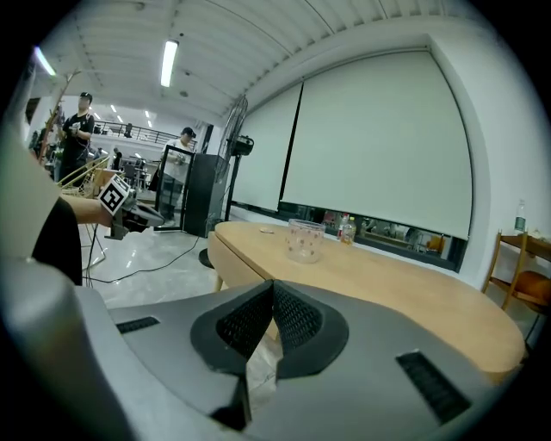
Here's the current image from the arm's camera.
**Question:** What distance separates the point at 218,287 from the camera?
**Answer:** Approximately 52.9 cm.

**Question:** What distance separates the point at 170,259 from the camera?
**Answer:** Approximately 83.9 cm.

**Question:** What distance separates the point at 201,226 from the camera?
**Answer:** Approximately 148.4 cm.

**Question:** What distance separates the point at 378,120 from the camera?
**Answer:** Approximately 76.9 cm.

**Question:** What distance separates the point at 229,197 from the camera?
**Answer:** Approximately 106.5 cm.

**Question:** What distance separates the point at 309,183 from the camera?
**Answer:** Approximately 126.9 cm.

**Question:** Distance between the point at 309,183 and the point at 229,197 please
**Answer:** Approximately 78.3 cm.

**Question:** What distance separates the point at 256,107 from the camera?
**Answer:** Approximately 219.3 cm.

